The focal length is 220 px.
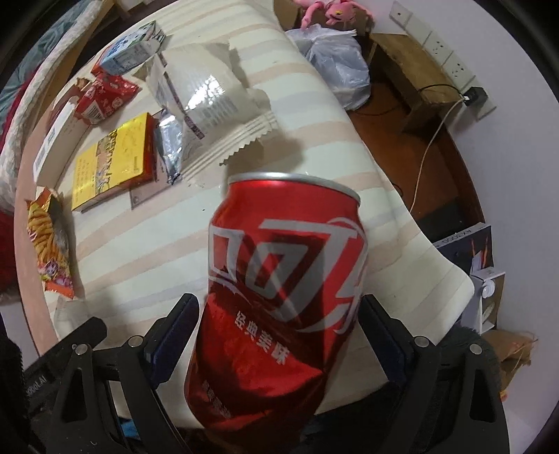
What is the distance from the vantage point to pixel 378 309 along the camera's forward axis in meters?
0.084

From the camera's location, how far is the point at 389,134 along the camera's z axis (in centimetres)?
50.8

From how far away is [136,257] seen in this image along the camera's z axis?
0.123m

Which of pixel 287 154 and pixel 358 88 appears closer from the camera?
pixel 287 154

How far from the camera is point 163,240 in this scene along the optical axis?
0.398 ft

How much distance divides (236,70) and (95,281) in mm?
197

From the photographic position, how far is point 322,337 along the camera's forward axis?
0.227 ft

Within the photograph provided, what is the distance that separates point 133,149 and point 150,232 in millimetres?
61

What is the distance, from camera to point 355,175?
0.362 feet

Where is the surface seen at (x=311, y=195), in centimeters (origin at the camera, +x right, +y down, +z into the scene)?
(1.1, -1.4, 6.8)

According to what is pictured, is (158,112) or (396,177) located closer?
(158,112)

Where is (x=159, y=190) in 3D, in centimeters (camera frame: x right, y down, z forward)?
(-7.7, -3.1, 12.3)

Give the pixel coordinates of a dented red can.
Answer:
[279, 297]

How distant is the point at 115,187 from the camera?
4.61 inches

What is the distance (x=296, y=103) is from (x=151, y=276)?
0.142 m

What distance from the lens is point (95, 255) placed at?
0.128 metres

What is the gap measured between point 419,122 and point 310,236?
631mm
